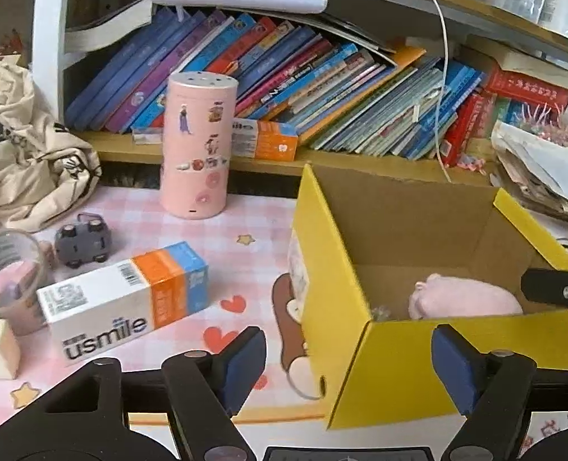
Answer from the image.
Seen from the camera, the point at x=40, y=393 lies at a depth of 26.9 cm.
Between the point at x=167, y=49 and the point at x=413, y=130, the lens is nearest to the point at x=167, y=49.
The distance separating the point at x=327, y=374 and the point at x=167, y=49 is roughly 48.1 cm.
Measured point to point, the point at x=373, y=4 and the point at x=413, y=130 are 23.0 cm apart.
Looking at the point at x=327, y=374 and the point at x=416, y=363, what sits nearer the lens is the point at x=416, y=363.
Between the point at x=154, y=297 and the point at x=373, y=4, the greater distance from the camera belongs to the point at x=373, y=4.
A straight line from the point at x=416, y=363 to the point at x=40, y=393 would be 28.2 cm long.
